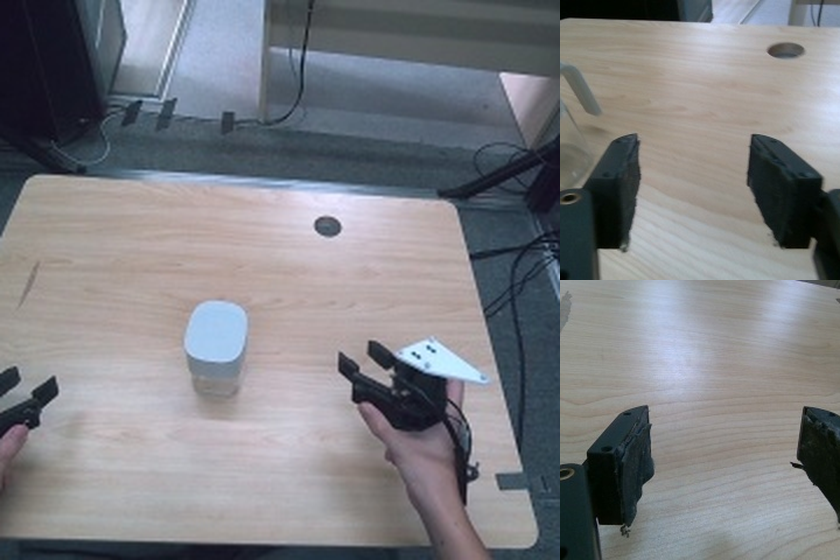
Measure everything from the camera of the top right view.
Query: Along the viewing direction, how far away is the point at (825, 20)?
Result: 177.1 centimeters, roughly.
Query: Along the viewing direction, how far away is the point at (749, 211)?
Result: 20.1 centimeters, roughly.
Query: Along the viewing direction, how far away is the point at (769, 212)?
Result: 8.7 centimeters, roughly.
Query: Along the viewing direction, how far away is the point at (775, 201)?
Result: 8.2 centimeters, roughly.
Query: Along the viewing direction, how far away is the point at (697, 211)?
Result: 20.4 centimeters, roughly.
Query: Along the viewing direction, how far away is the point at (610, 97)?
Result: 33.3 centimeters, roughly.
